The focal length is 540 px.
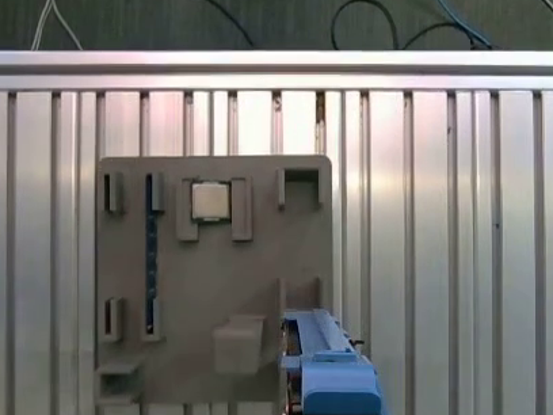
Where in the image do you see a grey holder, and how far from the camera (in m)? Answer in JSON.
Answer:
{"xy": [168, 372], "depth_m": 0.469}

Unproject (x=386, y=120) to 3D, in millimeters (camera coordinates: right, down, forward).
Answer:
(101, -79, 494)

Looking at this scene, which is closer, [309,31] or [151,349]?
[151,349]

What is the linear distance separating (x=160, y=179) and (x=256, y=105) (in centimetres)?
11.0

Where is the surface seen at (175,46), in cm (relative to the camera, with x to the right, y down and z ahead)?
(-24.9, -39.7, 136.5)

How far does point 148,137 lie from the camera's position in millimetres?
499

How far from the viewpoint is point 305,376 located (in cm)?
12.9

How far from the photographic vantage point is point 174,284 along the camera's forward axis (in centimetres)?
47.5

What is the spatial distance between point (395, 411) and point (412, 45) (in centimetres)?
108.9

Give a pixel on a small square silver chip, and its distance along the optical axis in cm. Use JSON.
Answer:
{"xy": [212, 200], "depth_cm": 47.2}

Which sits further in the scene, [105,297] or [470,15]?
[470,15]

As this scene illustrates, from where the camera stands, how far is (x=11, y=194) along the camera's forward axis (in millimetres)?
496

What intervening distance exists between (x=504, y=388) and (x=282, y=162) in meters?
0.29

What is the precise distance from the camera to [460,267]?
0.48 meters

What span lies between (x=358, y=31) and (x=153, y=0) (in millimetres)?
515

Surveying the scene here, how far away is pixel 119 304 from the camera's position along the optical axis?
463 millimetres

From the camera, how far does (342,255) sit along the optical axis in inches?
19.07

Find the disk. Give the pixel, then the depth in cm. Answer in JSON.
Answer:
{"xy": [336, 384], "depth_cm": 12.4}

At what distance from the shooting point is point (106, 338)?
452 mm

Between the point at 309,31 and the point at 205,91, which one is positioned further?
the point at 309,31
